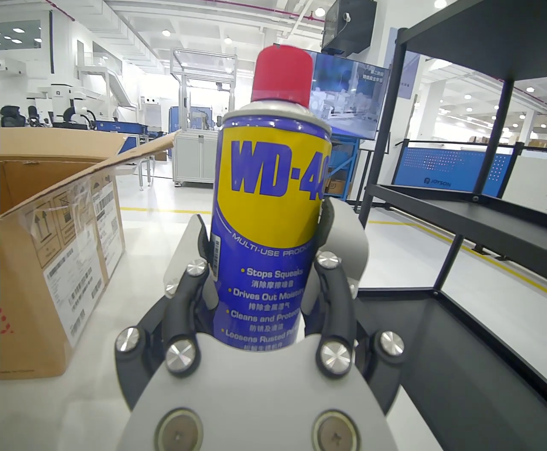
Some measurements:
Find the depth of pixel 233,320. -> The camera is 10.2 cm from pixel 233,320.
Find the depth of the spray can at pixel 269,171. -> The camera is 8.5 cm from the spray can at pixel 269,171.
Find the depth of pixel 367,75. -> The camera is 269.1 cm from pixel 367,75.
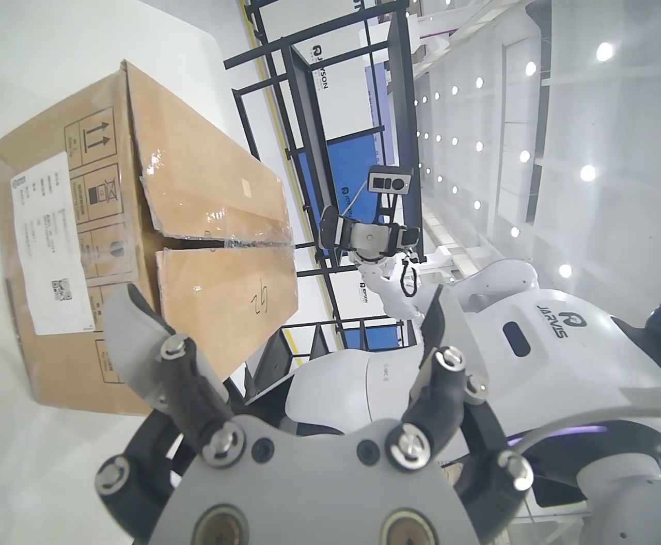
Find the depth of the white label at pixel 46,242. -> The camera is 17.1 cm from the white label at pixel 46,242.
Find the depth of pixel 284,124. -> The camera is 280.3 cm from pixel 284,124.
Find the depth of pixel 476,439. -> The camera is 6.9 cm from pixel 476,439.
